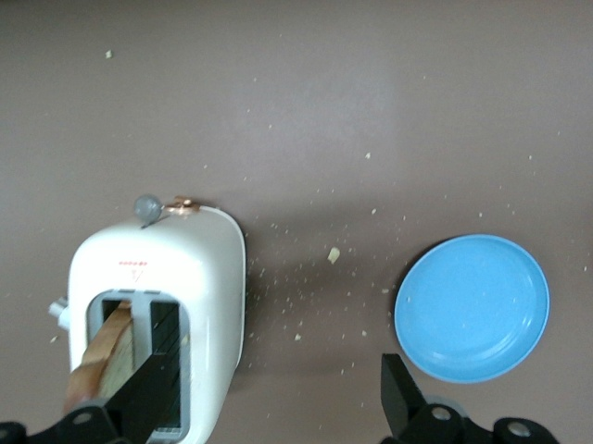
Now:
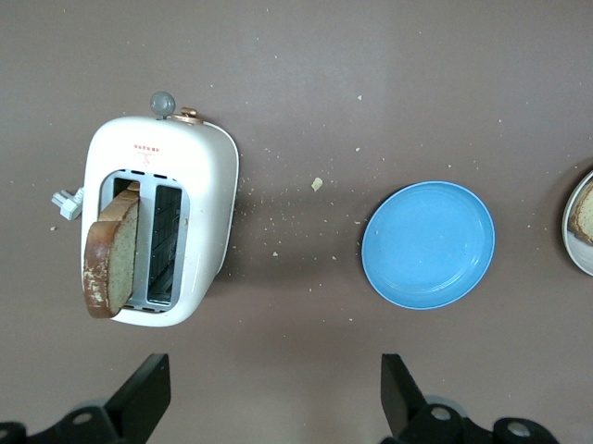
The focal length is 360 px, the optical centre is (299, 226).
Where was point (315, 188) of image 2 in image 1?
[332, 259]
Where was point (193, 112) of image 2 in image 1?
[187, 201]
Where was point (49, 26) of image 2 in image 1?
[33, 132]
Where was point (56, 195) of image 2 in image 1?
[53, 305]
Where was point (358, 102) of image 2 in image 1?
[366, 160]
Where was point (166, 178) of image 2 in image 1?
[158, 293]
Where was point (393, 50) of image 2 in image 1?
[397, 100]
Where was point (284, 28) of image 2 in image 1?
[276, 95]
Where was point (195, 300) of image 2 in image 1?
[209, 422]
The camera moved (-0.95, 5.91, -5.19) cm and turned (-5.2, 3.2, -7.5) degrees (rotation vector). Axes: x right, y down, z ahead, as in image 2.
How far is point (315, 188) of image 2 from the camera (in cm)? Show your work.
In image 1: (332, 259)
Lens distortion: small
With the camera's turn undone = (332, 259) rotated by (5.2, -3.2, 7.5) degrees = (309, 229)
Shift in y = 229 - 188 = 41 px
Pixels from centre = 229 - 226 = 3 px
Depth = (focal length · move down - pixels from centre · move ahead) / shift = (360 · 5.91 - 3 · (-5.19)) / 41 = (2127.6 - (-15.57)) / 41 = 2143.17 / 41 = 52.3 cm
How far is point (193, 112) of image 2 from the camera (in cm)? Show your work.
In image 1: (187, 201)
Lens distortion: small
With the camera's turn undone = (187, 201) rotated by (5.2, -3.2, 7.5) degrees = (170, 151)
Shift in y = 151 - 112 = 39 px
Pixels from centre = 151 - 226 = -75 px
Depth = (focal length · move down - pixels from centre · move ahead) / shift = (360 · 5.91 - (-75) · (-5.19)) / 39 = (2127.6 - 389.25) / 39 = 1738.35 / 39 = 44.6 cm
